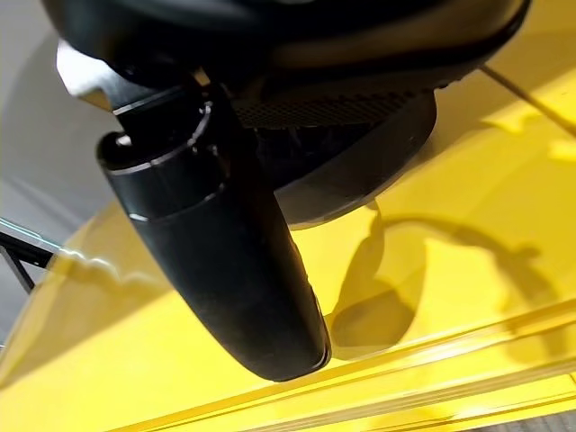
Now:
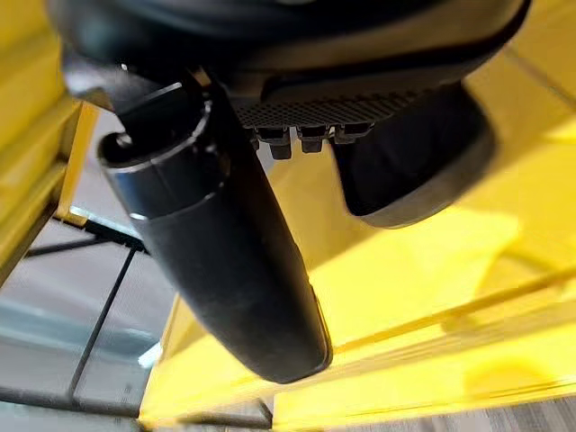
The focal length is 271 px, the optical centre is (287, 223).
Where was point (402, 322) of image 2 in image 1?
hidden
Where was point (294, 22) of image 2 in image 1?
on the gripper
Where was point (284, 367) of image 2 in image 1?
on the gripper
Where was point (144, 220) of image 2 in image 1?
on the gripper
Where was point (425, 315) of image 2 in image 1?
hidden
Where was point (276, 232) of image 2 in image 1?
on the gripper
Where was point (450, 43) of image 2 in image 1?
on the gripper
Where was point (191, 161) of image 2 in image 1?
on the gripper
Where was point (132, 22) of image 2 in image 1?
on the gripper
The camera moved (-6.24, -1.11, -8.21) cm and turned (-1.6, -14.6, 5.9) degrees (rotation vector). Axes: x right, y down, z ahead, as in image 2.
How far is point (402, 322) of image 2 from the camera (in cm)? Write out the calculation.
Same point in image 1: hidden, so can't triangulate
Estimated depth ≈ 25.6 cm
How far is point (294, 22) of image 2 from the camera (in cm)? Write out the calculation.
Same point in image 1: it moves with the camera, so can't triangulate
Estimated depth ≈ 4.2 cm
